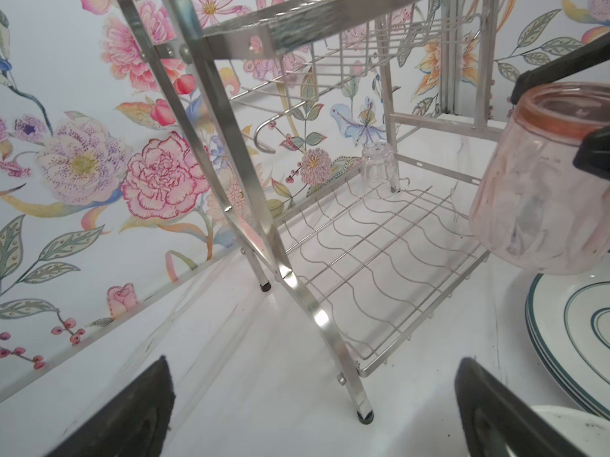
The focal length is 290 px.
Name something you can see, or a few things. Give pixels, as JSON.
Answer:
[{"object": "clear glass", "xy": [379, 164]}]

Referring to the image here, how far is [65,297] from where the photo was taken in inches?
19.23

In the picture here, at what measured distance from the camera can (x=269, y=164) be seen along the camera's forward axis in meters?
0.613

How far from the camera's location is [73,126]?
416 mm

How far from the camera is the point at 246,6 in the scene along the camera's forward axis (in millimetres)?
479

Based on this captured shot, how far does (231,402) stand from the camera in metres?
0.355

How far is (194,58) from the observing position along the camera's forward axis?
0.527 ft

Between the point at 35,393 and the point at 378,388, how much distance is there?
1.583ft

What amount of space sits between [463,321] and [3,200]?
61.6 cm

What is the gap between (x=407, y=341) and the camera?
349 mm

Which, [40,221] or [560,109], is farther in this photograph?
[40,221]

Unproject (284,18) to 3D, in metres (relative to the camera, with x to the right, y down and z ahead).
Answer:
(-0.008, -0.081, 0.116)

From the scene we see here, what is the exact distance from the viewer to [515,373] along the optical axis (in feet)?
0.966

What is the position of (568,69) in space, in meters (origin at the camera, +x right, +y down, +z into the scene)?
(0.146, -0.082, 0.151)

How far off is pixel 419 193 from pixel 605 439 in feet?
1.368

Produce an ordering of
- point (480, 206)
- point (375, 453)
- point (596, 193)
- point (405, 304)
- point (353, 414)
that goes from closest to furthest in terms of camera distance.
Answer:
point (596, 193) < point (480, 206) < point (375, 453) < point (353, 414) < point (405, 304)

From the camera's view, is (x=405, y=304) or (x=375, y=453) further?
(x=405, y=304)

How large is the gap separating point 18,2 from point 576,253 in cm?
59.0
